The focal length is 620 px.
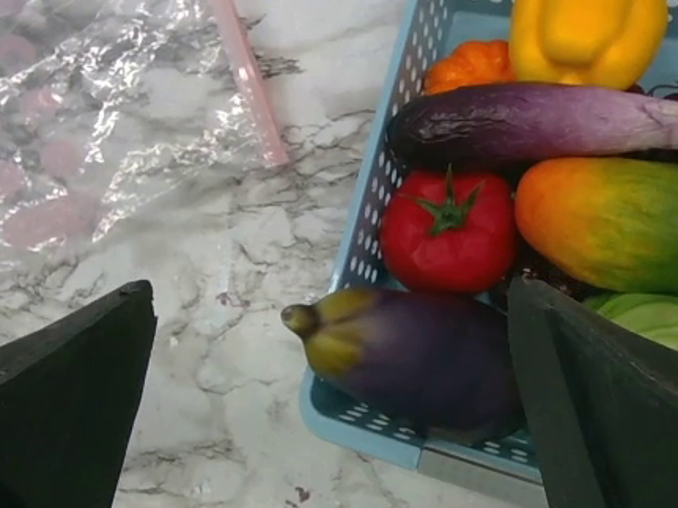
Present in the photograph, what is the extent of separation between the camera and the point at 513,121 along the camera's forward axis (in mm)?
292

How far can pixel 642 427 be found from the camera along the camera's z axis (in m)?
0.082

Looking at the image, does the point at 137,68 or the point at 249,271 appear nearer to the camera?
the point at 249,271

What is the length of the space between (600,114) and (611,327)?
0.199 meters

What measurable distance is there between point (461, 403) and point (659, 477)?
0.218 meters

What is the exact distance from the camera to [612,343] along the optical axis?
100mm

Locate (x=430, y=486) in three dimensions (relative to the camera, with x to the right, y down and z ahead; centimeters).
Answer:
(5.5, 13.8, 37.3)

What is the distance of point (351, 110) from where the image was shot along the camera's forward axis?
425 millimetres

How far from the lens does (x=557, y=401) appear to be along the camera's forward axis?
118 millimetres

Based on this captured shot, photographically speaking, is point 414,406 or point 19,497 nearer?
point 19,497

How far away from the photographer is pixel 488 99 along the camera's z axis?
298 millimetres

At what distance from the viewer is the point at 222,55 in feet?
1.506

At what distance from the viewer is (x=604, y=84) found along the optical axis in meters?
0.295

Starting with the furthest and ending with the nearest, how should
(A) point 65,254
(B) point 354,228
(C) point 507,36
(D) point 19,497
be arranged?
(A) point 65,254
(C) point 507,36
(B) point 354,228
(D) point 19,497

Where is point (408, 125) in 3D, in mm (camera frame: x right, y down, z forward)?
(36, -67, 315)

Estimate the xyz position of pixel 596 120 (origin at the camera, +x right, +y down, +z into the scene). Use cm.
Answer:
(12.0, -6.2, 27.8)

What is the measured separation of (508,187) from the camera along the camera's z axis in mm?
327

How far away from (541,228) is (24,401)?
0.804 feet

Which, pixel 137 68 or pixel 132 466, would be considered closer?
pixel 132 466

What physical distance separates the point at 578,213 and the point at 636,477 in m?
0.210

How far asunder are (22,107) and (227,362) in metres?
0.276

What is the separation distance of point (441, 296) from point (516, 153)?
0.264ft

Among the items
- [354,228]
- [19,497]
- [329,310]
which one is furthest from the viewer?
[354,228]
